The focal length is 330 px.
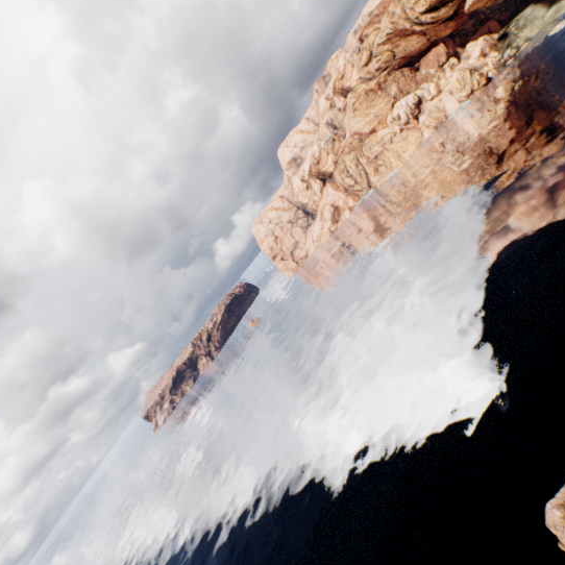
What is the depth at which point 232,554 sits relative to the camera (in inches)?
1808

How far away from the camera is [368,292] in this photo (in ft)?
221

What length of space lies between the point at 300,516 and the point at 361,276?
166ft

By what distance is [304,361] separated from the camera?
71.3 m

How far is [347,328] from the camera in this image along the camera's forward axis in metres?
64.2

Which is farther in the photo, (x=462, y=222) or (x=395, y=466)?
(x=462, y=222)

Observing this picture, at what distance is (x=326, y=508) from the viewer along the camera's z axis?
36.9m

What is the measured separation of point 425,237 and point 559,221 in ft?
84.7

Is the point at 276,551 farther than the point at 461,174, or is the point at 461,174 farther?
the point at 461,174

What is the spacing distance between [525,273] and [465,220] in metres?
20.8

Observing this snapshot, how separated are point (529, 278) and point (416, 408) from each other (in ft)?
59.9

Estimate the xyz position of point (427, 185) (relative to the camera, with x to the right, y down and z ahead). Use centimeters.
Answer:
(3478, -2295, 8026)

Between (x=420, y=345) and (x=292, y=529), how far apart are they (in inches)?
1098

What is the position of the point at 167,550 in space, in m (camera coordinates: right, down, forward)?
(-23.40, 54.93, 65.43)

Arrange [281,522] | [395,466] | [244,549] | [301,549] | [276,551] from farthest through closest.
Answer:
[244,549], [281,522], [276,551], [301,549], [395,466]

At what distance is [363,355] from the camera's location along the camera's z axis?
173 ft

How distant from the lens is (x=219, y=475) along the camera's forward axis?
2702 inches

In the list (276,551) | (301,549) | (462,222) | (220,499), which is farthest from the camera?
(220,499)

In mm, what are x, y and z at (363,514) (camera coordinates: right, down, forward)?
(8203, 23430, 32158)

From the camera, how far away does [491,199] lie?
2048 inches

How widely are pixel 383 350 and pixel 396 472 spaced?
19272 mm

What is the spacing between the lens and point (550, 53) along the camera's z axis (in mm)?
70921

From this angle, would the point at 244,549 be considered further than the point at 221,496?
No
